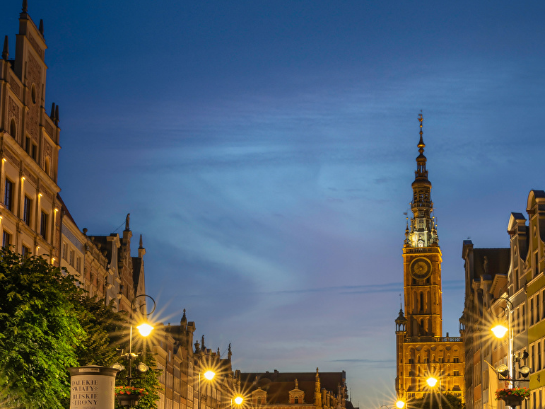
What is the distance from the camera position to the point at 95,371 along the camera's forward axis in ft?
111

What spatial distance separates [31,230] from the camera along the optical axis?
58334mm

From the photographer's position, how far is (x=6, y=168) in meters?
54.2

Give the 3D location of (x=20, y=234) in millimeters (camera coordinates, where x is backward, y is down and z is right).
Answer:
(-56555, 1524, -12516)

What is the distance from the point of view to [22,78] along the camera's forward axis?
57046mm

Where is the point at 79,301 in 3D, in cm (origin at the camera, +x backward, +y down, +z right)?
(-5071, 439, -863)

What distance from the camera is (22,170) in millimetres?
56995

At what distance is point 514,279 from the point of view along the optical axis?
246 feet

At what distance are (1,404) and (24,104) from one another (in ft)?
80.5

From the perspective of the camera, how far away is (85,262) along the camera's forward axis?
76697mm

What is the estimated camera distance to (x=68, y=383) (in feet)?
124

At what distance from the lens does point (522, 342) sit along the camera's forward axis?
43.2 metres

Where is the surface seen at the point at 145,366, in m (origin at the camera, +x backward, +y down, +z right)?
(-55.82, 8.07, -6.27)
